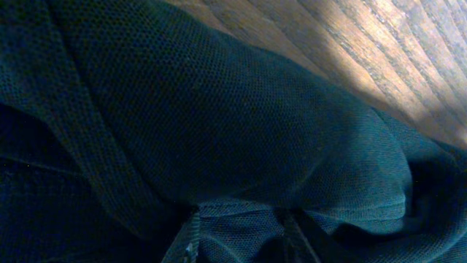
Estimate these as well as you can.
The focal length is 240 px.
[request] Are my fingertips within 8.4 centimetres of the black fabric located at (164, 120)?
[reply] yes
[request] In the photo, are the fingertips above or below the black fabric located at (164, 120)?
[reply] below
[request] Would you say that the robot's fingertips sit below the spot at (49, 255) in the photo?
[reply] no
